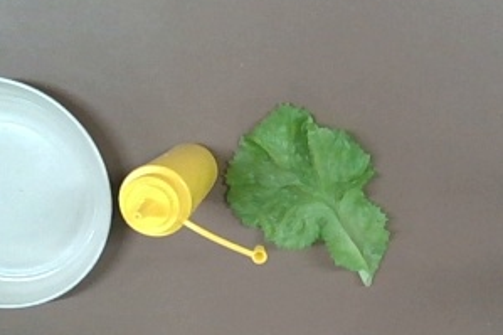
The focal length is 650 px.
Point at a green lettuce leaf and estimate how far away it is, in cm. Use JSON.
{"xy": [298, 174], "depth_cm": 54.6}
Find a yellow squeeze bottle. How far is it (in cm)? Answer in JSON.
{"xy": [164, 191], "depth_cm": 41.1}
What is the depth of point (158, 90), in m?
0.541
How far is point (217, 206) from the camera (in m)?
0.566
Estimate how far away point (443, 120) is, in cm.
54.7
